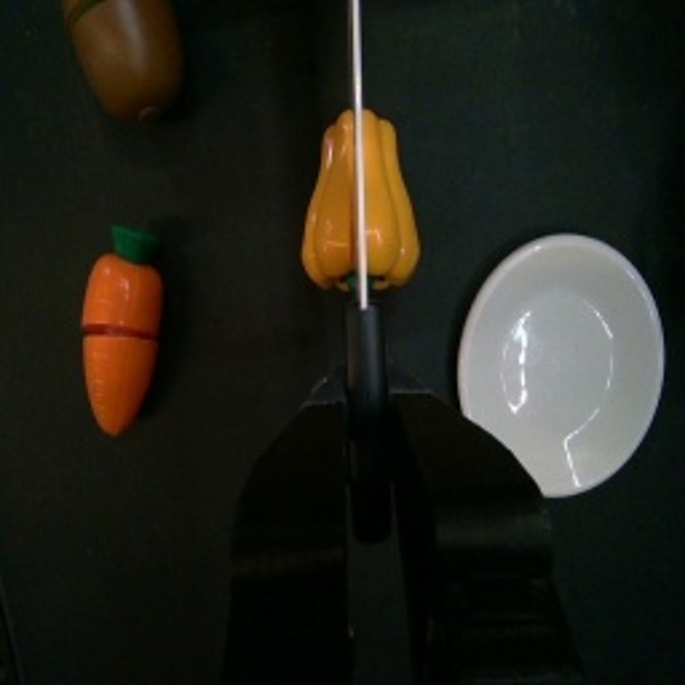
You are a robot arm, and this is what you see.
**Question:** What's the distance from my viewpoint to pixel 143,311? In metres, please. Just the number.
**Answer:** 0.213

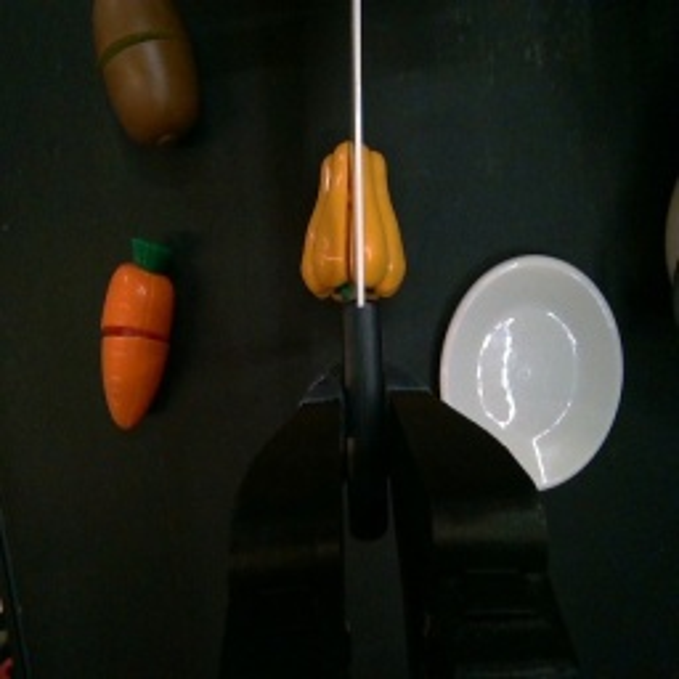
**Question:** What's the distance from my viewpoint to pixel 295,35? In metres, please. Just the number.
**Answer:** 0.251

